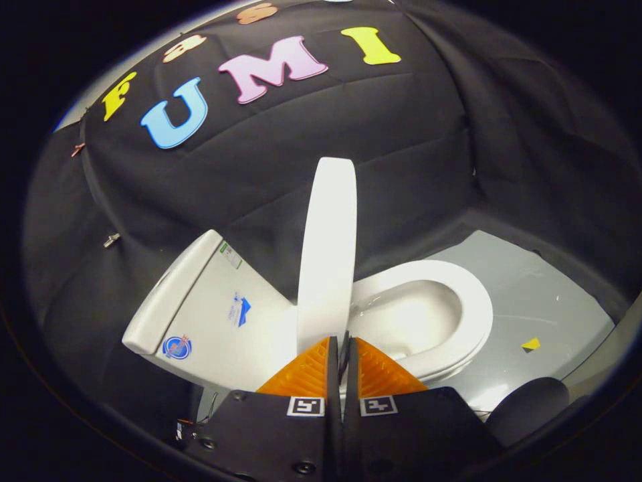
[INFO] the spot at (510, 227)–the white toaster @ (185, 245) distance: Not in this picture
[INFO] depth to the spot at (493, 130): 559 mm
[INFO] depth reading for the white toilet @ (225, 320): 393 mm
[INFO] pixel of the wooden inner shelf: Can't see any wooden inner shelf
